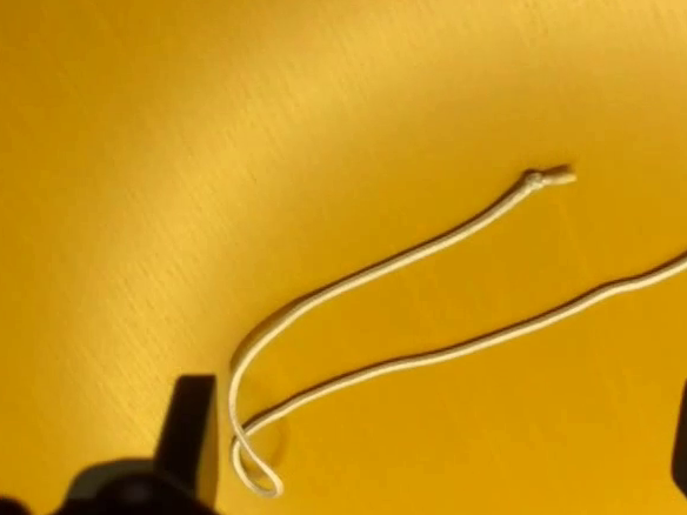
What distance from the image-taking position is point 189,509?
10.9 centimetres

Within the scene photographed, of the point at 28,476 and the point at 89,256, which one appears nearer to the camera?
the point at 89,256

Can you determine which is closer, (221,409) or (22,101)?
(22,101)

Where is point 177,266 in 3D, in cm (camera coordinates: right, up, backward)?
(-10.7, -0.6, -54.7)

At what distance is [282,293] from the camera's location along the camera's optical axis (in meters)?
0.563

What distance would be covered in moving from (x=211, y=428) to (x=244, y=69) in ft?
1.245

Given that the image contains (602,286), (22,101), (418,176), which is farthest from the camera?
(602,286)

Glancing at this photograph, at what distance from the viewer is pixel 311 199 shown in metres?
0.534

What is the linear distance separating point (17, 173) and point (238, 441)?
239mm

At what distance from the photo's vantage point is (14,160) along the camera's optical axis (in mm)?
506

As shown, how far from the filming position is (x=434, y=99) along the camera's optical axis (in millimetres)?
514

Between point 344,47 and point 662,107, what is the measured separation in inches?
7.67

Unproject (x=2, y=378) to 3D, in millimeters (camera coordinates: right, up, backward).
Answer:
(-233, -82, -574)

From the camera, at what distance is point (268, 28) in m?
0.487

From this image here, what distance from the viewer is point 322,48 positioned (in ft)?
1.623

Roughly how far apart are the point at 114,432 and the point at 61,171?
0.651 feet

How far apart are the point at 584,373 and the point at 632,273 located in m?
0.082

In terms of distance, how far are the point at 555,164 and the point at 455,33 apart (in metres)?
0.105

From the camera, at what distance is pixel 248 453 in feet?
2.007

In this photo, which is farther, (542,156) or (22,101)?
(542,156)

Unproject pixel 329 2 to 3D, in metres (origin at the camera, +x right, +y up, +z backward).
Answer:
(-0.008, 0.141, -0.484)

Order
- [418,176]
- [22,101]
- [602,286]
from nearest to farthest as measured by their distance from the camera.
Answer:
[22,101] → [418,176] → [602,286]

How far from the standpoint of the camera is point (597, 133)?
21.03 inches
